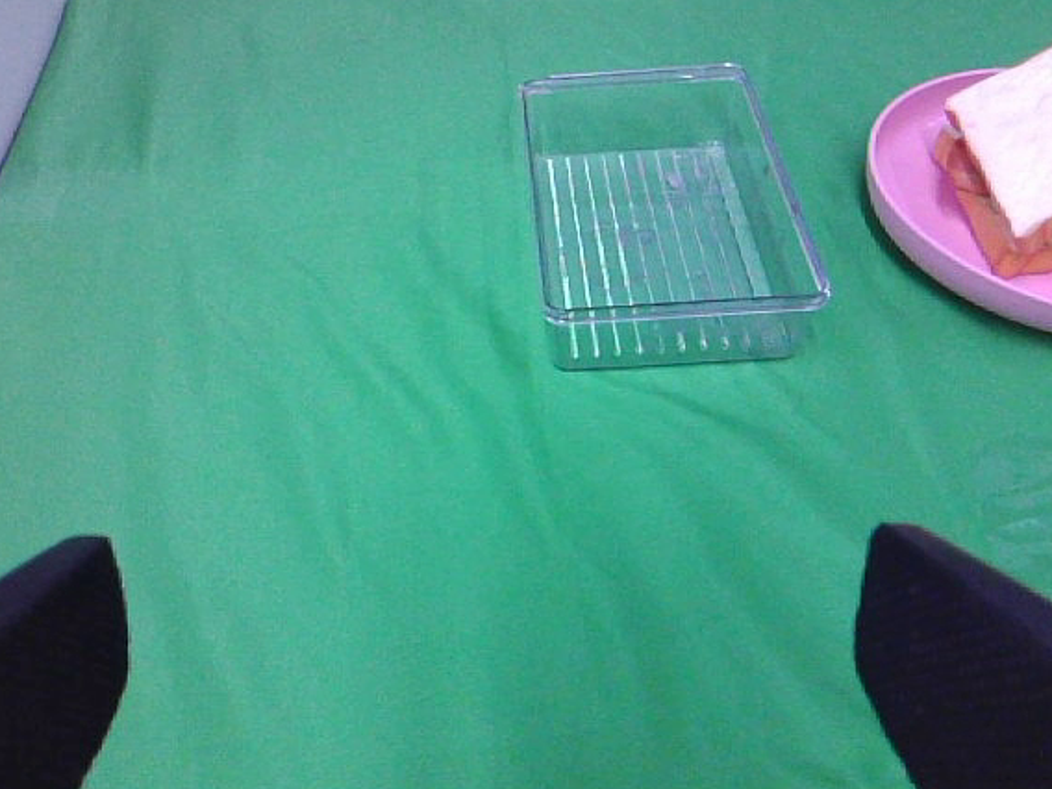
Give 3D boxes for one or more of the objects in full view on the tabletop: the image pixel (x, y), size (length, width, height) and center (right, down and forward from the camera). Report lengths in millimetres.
clear glass: [671, 228]; [188, 134, 41]; [73, -102, 502] mm

